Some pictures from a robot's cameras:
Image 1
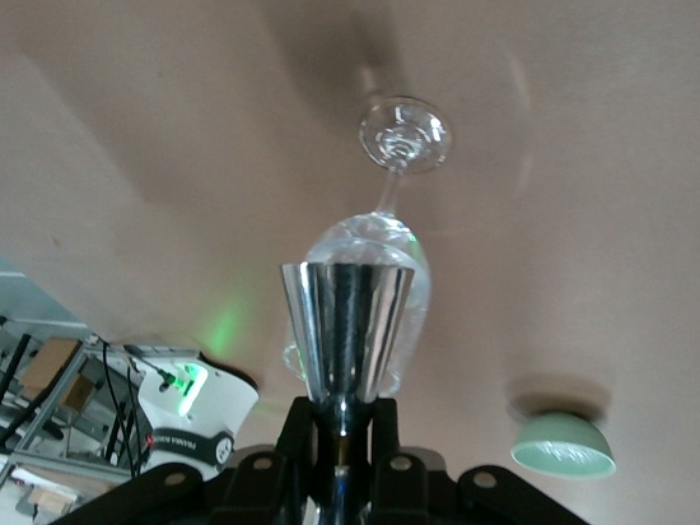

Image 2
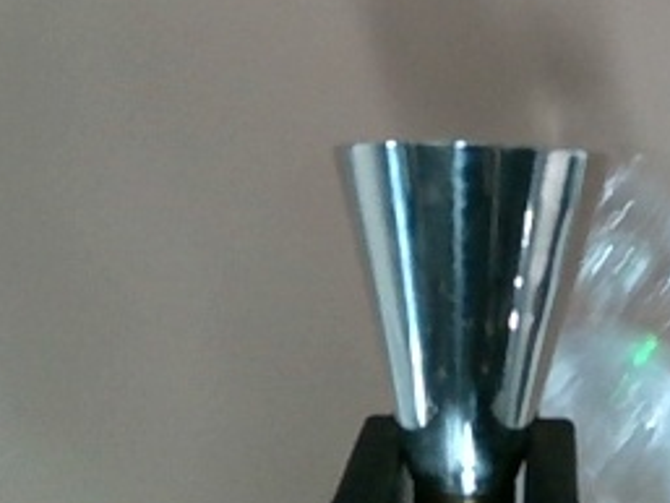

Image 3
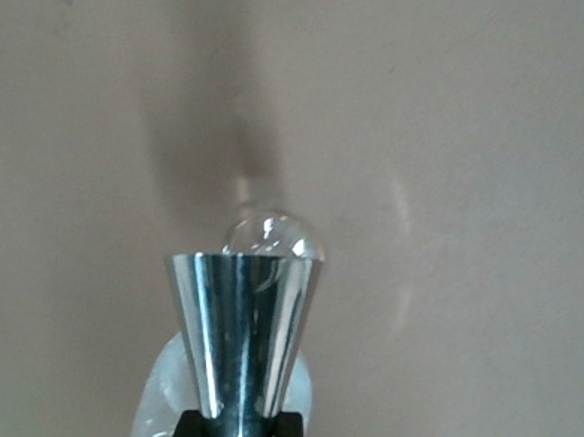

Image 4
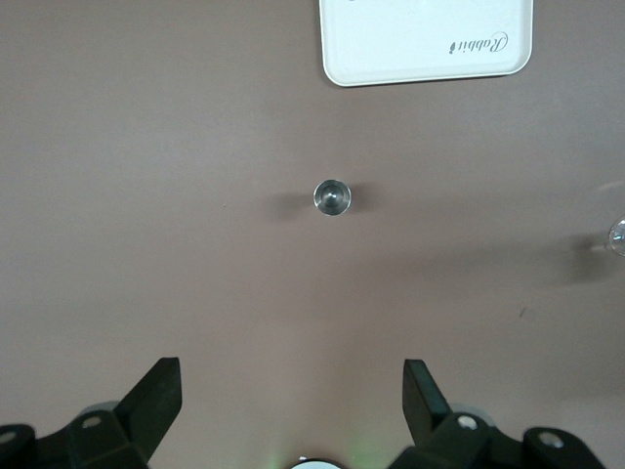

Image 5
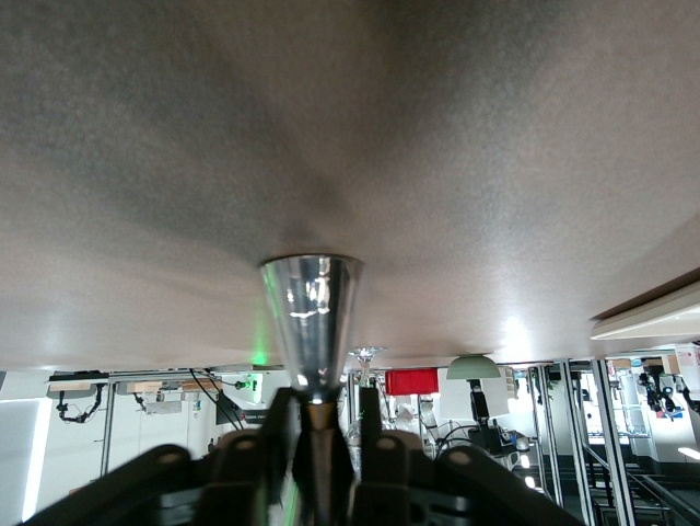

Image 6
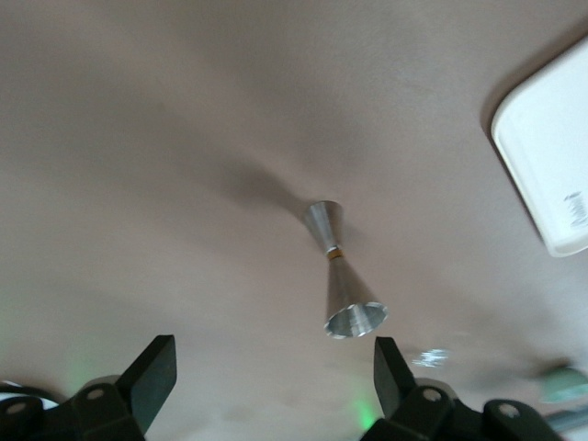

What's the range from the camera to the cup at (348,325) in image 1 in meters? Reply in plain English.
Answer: Looking through the camera, the cup at (348,325) in image 1 is about 0.14 metres away.
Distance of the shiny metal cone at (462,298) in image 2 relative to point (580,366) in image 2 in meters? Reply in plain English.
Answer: Point (580,366) in image 2 and the shiny metal cone at (462,298) in image 2 sit about 0.26 metres from each other.
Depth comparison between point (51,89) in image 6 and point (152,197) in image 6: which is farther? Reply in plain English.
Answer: Of point (51,89) in image 6 and point (152,197) in image 6, the one sitting further away is point (152,197) in image 6.
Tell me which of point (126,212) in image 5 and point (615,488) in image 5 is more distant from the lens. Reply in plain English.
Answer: Ranking point (126,212) in image 5 and point (615,488) in image 5 by depth, the farther comes out as point (615,488) in image 5.
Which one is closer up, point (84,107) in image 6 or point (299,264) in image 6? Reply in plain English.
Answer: Of the two, point (84,107) in image 6 and point (299,264) in image 6, the one nearest the camera is point (84,107) in image 6.
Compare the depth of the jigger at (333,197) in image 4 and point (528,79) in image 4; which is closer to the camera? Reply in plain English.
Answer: Of the two, the jigger at (333,197) in image 4 and point (528,79) in image 4, the one nearest the camera is the jigger at (333,197) in image 4.
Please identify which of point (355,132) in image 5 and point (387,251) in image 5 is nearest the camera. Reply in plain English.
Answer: Depth-wise, of point (355,132) in image 5 and point (387,251) in image 5, the nearer is point (355,132) in image 5.
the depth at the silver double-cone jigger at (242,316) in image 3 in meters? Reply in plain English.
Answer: The silver double-cone jigger at (242,316) in image 3 lies at roughly 0.13 metres from the camera.
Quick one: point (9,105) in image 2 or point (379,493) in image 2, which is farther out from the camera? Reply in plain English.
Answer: From the camera's viewpoint, the farther of point (379,493) in image 2 and point (9,105) in image 2 is point (9,105) in image 2.
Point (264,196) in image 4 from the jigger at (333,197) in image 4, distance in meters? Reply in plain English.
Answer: From point (264,196) in image 4 to the jigger at (333,197) in image 4 it is 0.15 metres.
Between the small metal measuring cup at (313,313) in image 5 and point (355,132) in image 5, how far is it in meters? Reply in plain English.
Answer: distance from point (355,132) in image 5 to the small metal measuring cup at (313,313) in image 5 is roughly 0.08 metres
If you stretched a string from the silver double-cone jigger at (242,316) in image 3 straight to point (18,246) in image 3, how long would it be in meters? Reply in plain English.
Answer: The straight-line distance between the silver double-cone jigger at (242,316) in image 3 and point (18,246) in image 3 is 0.34 metres.
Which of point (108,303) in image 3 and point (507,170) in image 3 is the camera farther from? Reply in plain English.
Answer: When point (108,303) in image 3 and point (507,170) in image 3 are compared by camera distance, the farther is point (108,303) in image 3.
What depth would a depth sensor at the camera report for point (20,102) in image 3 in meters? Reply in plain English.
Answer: Seen from the camera, point (20,102) in image 3 lies at a depth of 0.37 metres.
